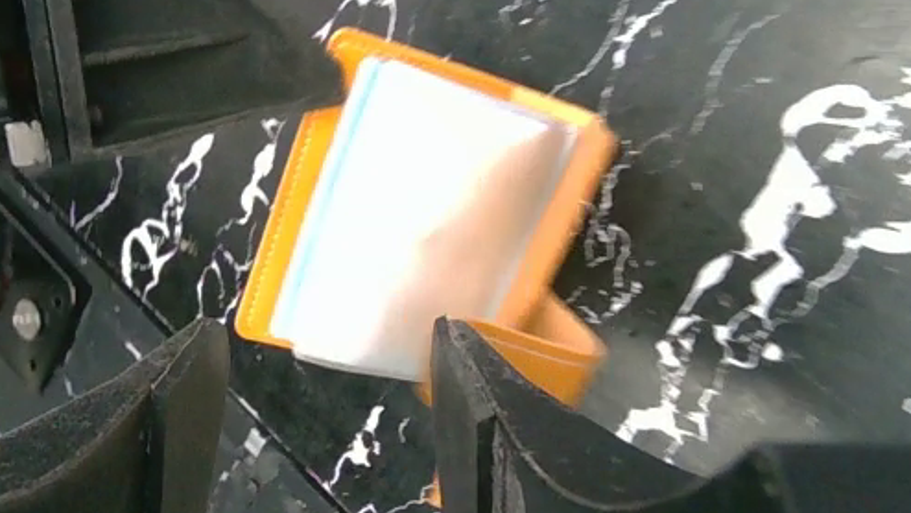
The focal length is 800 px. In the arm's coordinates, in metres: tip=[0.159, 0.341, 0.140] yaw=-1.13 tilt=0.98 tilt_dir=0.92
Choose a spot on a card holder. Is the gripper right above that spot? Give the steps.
Card holder: at (550, 345)
Spot straight below the gripper: (550, 284)
Error right in the image ≈ 0.002 m
Error up in the image ≈ -0.017 m
Image right, in the arm's axes = (cos(yaw), sin(yaw)) = (cos(-1.13), sin(-1.13)) = (0.427, -0.904)
Image up, in the arm's axes = (-sin(yaw), cos(yaw)) = (0.904, 0.427)
Move = error right * image right + error up * image up = 0.002 * (0.427, -0.904) + (-0.017) * (0.904, 0.427) = (-0.015, -0.009) m
New position = tip + move = (0.159, 0.341) + (-0.015, -0.009) = (0.144, 0.332) m
Distance to move = sqrt((-0.015)^2 + (-0.009)^2) = 0.017 m
Lined up (within 0.02 m)? 0.017 < 0.02, so yes
